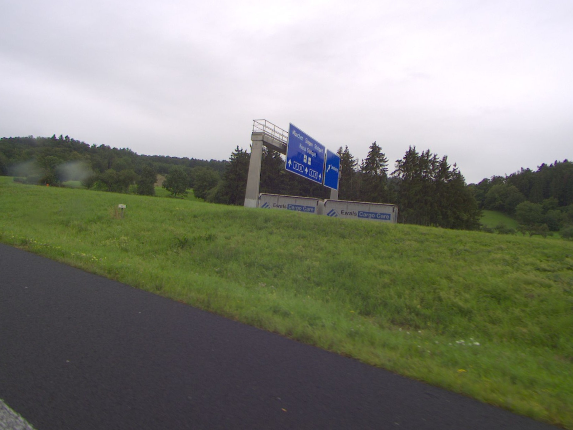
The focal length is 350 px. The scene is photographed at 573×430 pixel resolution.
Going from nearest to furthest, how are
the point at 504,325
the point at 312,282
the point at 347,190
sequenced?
the point at 504,325, the point at 312,282, the point at 347,190

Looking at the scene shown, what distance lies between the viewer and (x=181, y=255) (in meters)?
10.9

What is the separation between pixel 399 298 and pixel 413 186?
74.1m

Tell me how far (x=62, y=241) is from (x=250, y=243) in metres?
5.98

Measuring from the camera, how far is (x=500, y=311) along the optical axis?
7.02 meters

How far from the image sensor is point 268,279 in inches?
347

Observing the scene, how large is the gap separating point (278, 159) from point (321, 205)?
38.4m

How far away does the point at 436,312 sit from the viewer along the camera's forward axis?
23.7 feet

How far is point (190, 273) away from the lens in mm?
8228

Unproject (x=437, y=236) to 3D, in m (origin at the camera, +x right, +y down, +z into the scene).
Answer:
(5.88, 0.82, 13.74)

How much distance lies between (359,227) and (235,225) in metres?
5.18

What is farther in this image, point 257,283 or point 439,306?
point 257,283

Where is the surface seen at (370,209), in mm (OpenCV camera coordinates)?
(9034, -528, 38125)

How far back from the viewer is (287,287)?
8.39 metres

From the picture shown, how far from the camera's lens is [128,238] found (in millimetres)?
12492

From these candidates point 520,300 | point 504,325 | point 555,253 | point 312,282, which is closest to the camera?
point 504,325

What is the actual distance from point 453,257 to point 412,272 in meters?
2.66

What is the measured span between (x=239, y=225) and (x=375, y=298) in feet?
26.6

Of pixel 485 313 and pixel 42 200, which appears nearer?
pixel 485 313

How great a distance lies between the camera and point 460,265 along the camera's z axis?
974 centimetres

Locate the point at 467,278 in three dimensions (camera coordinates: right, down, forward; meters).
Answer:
(4.45, 1.50, 8.65)

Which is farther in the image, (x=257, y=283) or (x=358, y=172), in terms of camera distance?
(x=358, y=172)

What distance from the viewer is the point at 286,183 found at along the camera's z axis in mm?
75364
